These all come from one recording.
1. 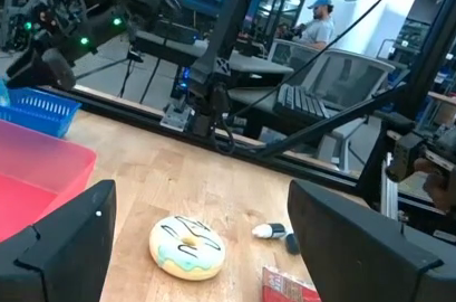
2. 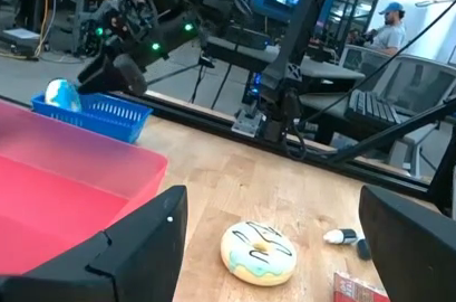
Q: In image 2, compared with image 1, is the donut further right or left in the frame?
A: right
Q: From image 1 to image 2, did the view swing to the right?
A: no
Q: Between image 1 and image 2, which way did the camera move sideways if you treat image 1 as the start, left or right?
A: left
